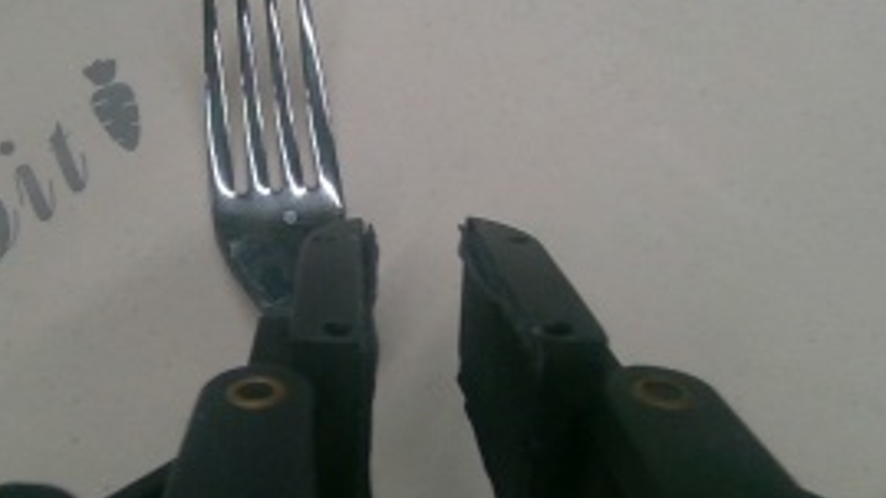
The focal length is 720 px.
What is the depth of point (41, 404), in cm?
12.1
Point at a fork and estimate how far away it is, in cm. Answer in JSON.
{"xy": [268, 212], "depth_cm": 13.4}
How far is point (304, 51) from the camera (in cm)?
14.3
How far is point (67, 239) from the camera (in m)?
0.130
